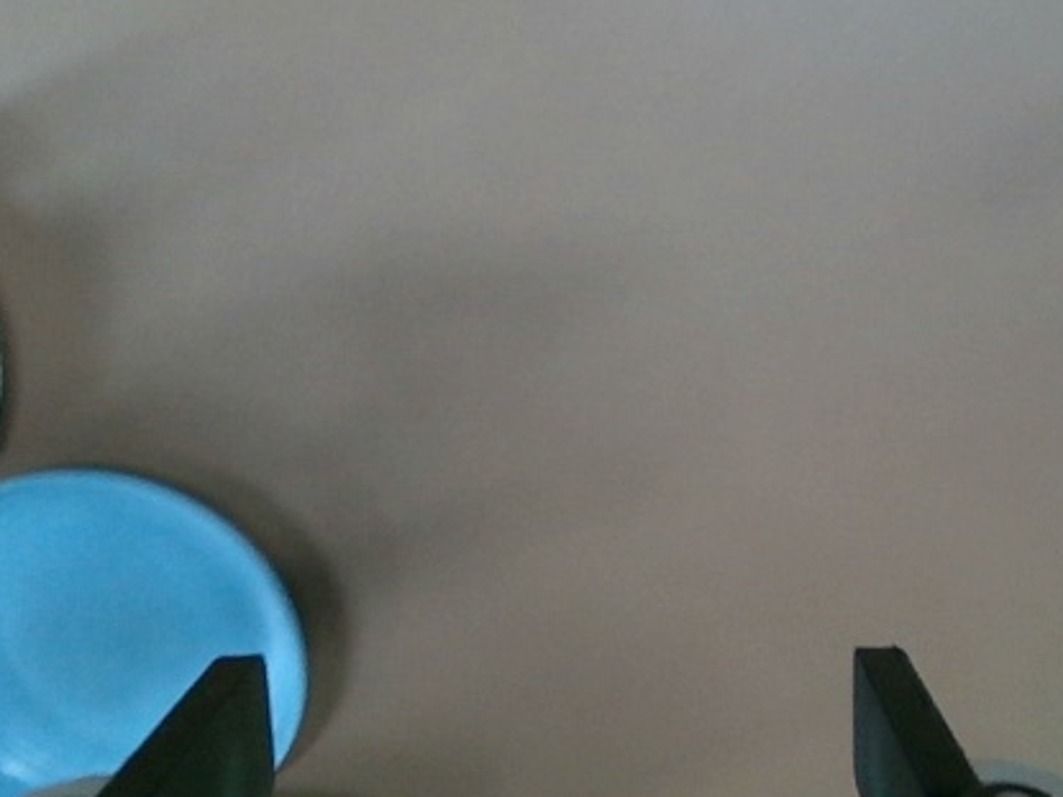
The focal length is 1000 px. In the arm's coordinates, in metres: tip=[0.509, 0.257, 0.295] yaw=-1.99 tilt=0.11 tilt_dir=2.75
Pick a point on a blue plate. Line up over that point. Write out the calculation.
Blue plate: pixel (75, 636)
Going straight down, the gripper lands at: (598, 292)
Error right in the picture ≈ -0.255 m
Error up in the picture ≈ -0.164 m
Picture right, in the arm's axes = (cos(yaw), sin(yaw)) = (cos(-1.99), sin(-1.99)) = (-0.407, -0.913)
Picture up, in the arm's axes = (-sin(yaw), cos(yaw)) = (0.913, -0.407)
Move = error right × picture right + error up × picture up = -0.255 × (-0.407, -0.913) + (-0.164) × (0.913, -0.407) = (-0.046, 0.300) m
New position = tip + move = (0.509, 0.257) + (-0.046, 0.300) = (0.463, 0.557) m
Length of the move = √((-0.046)² + 0.300²) = 0.304 m
Lined up before moving (within 0.02 m)? 0.304 ≥ 0.02, so no
